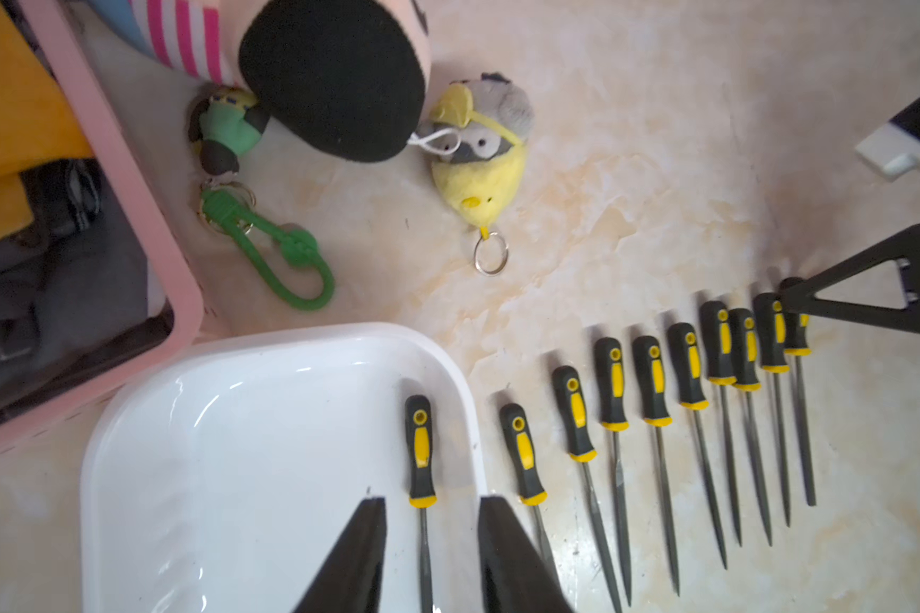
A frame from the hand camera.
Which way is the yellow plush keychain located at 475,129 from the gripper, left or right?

Right for the yellow plush keychain located at 475,129.

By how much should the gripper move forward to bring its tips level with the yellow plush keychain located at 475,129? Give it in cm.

It's 16.9 cm.

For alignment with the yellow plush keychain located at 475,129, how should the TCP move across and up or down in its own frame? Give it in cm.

The gripper should go 2.7 cm right and 8.4 cm up.

